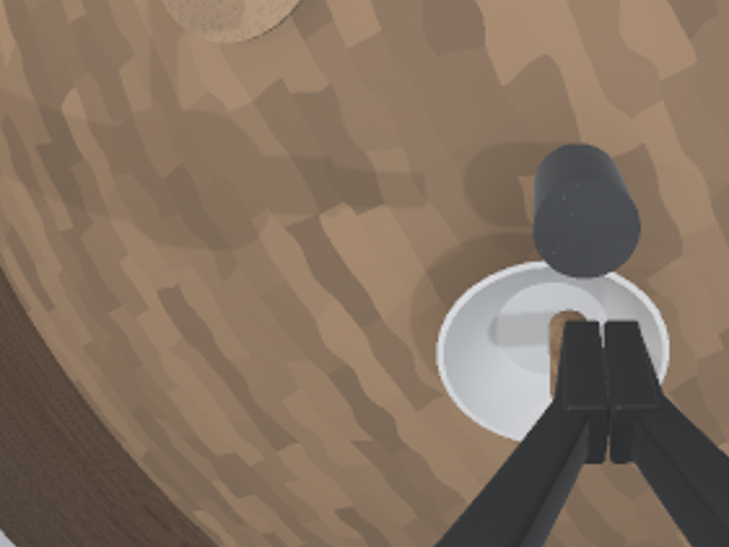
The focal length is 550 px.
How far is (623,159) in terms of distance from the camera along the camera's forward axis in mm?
213

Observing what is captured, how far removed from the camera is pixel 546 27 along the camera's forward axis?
7.80 inches

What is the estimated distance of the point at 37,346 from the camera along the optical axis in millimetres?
1859

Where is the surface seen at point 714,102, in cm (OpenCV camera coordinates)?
(14.6, -6.9, 18.9)

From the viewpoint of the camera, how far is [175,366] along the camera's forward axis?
35.7 centimetres

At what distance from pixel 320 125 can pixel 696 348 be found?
217 millimetres

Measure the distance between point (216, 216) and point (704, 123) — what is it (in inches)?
9.65

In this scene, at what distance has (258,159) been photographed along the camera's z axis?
26.7 cm

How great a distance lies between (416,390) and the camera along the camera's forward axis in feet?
0.99

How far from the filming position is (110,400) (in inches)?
15.96

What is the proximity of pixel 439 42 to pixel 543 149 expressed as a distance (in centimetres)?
6.4

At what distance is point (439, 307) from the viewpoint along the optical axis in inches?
10.75

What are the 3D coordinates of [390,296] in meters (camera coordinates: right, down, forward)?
(0.013, 0.012, 0.279)
